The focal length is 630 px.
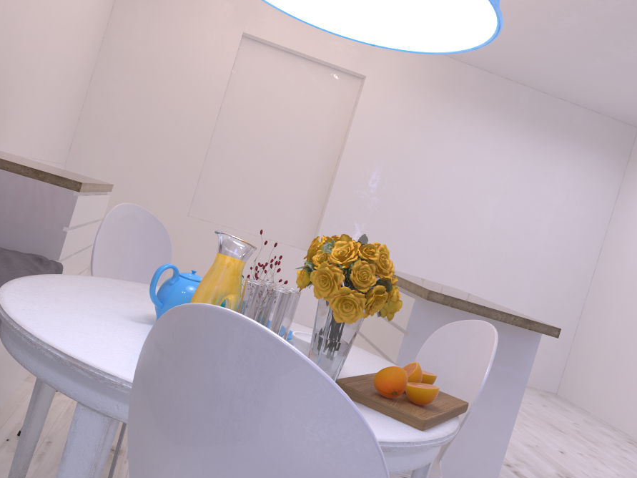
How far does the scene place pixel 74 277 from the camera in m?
1.77

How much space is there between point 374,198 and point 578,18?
2429 millimetres

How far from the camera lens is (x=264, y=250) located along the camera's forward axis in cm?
603

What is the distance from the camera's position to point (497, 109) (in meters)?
6.35

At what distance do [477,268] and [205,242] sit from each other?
2728mm

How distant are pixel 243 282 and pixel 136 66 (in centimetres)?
219

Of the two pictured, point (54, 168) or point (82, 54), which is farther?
point (82, 54)

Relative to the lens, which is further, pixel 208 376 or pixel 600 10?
pixel 600 10

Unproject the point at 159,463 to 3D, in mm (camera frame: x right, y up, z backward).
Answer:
(-200, -280, -798)

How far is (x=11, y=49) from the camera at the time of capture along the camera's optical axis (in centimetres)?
348

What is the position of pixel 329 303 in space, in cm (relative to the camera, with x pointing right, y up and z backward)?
(2, -13, -130)

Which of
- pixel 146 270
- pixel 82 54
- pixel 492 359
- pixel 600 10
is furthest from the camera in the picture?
pixel 82 54

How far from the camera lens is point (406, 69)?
242 inches

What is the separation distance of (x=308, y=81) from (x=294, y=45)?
1.24ft

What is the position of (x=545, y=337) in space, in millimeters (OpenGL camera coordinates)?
(2366, -1026, -6638)

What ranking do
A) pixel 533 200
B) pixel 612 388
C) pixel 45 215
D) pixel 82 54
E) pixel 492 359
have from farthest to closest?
1. pixel 533 200
2. pixel 612 388
3. pixel 82 54
4. pixel 45 215
5. pixel 492 359

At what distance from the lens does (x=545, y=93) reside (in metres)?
6.43

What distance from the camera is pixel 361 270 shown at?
4.27 feet

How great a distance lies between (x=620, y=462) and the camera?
14.6 feet

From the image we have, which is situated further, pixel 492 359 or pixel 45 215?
pixel 45 215

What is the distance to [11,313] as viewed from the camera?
4.07ft

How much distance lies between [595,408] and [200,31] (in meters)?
5.13

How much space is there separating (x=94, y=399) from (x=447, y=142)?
5587 mm
